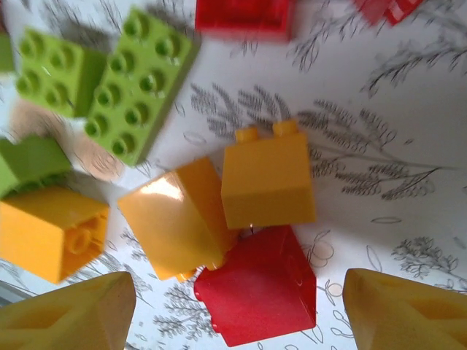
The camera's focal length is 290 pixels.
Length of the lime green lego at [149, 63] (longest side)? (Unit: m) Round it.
0.06 m
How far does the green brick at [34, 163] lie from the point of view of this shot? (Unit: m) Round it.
0.14 m
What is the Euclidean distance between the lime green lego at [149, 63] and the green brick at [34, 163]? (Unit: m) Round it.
0.08 m
